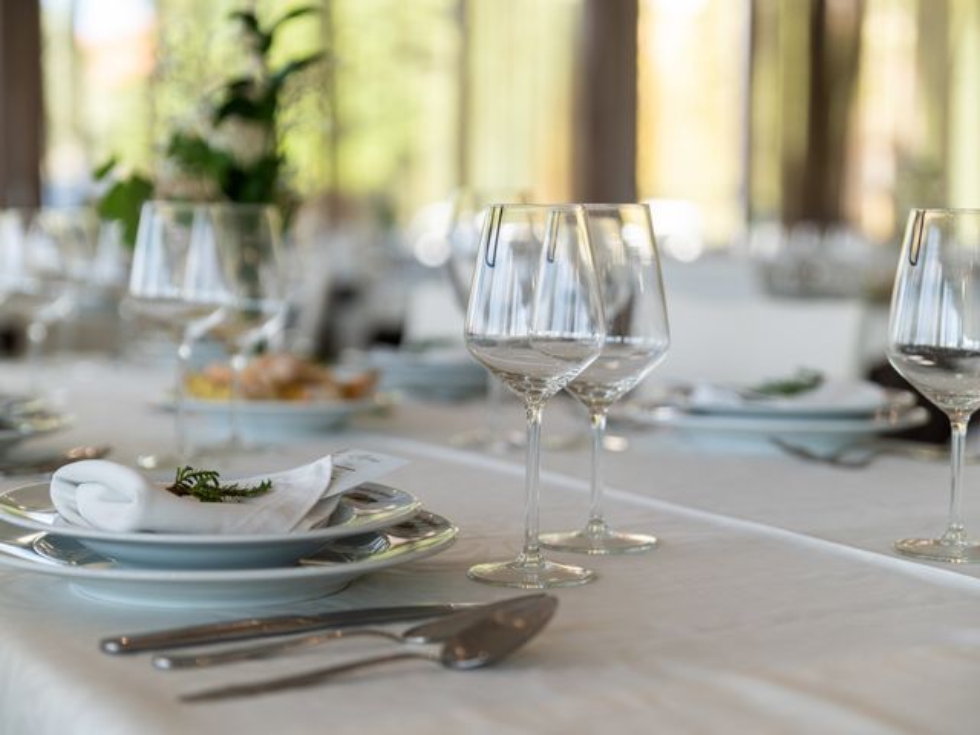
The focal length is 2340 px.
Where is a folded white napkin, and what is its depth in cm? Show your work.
Location: (189, 515)
Edges: (51, 496), (336, 503)
Size in pixels = sqrt((336 - 51)^2 + (503 - 496)^2) = 285 px
Real size ≈ 16.3 cm
Distance = focal length * real size / size in pixels = 2340 * 16.3 / 285 = 133.8 cm
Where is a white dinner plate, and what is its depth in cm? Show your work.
Location: (770, 423)
Edges: (611, 417), (924, 423)
Size in pixels = sqrt((924 - 611)^2 + (423 - 417)^2) = 313 px
Real size ≈ 26.8 cm
Distance = focal length * real size / size in pixels = 2340 * 26.8 / 313 = 200.4 cm
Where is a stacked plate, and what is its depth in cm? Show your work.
Location: (780, 412)
Edges: (614, 412), (927, 412)
Size in pixels = 927 - 614 = 313 px
Real size ≈ 27.0 cm
Distance = focal length * real size / size in pixels = 2340 * 27.0 / 313 = 201.9 cm
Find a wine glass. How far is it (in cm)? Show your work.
Location: (535, 343)
Edges: (532, 585), (535, 209)
Size in pixels = sqrt((535 - 532)^2 + (585 - 209)^2) = 376 px
Real size ≈ 22.3 cm
Distance = focal length * real size / size in pixels = 2340 * 22.3 / 376 = 138.8 cm
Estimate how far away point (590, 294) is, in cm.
137.7
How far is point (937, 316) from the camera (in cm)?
151.0
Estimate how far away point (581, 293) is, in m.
1.375
